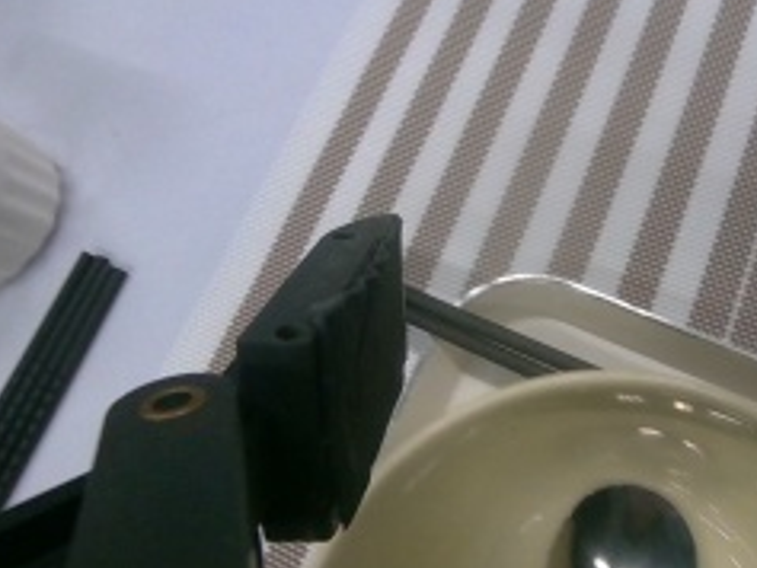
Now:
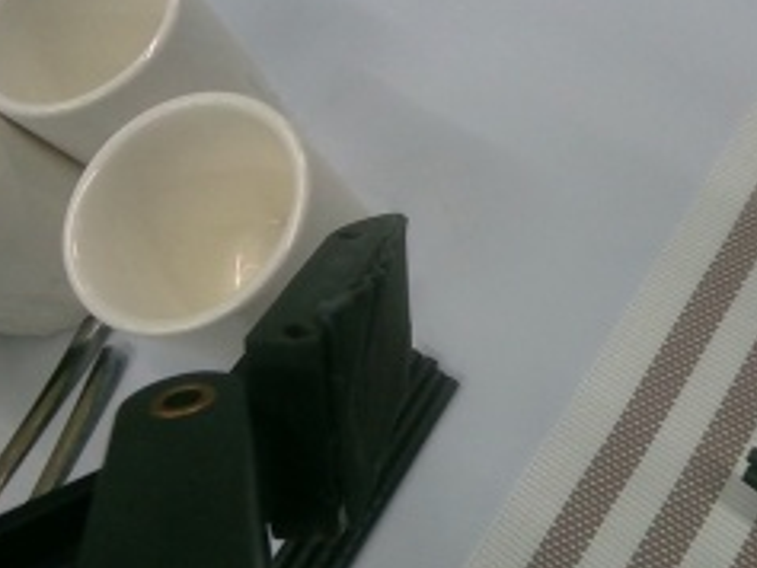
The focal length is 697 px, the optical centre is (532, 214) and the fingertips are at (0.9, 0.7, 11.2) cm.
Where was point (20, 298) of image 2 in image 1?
out of view
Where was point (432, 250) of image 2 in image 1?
[103, 169]
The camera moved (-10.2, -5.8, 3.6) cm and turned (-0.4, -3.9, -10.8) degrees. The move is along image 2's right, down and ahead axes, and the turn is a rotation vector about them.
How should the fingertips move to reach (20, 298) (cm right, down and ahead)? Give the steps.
Match in image 1: out of view, so can't triangulate
Estimated depth ≈ 20.5 cm
Right of the camera = (x − centre x) × depth / focal length = (20 − 532) × 20.5 / 697 = -15.1 cm
Down from the camera = (y − centre y) × depth / focal length = (298 − 214) × 20.5 / 697 = 2.5 cm
From the fingertips = (right, down, depth) − fingertips = (-15.1, 2.5, 20.5) − (0.9, 0.7, 11.2) = (-16.0, 1.8, 9.3) cm
If I closed now, would that point be between the fingertips? no
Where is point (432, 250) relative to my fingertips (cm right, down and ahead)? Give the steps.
Match in image 1: (103, 169)
Lens distortion: small
With the camera's turn undone = (103, 169) rotated by (0.4, 3.9, 10.8) degrees = (181, 94)
Parallax in x = 181 − 432 = -251 px
Pixels from centre = 181 − 532 = -351 px
Depth = (focal length × move right − pixels from centre × move ahead) / parallax = (697 × (-10.2) − (-351) × 3.6) / (-251) = (-7109.4 − (-1263.6)) / (-251) = -5845.8 / (-251) = 23.3 cm
Right of the camera = (x − centre x) × depth / focal length = (432 − 532) × 23.3 / 697 = -3.3 cm
Down from the camera = (y − centre y) × depth / focal length = (250 − 214) × 23.3 / 697 = 1.2 cm
From the fingertips = (right, down, depth) − fingertips = (-3.3, 1.2, 23.3) − (0.9, 0.7, 11.2) = (-4.2, 0.5, 12.1) cm
If I closed now, would that point be between the fingertips? no
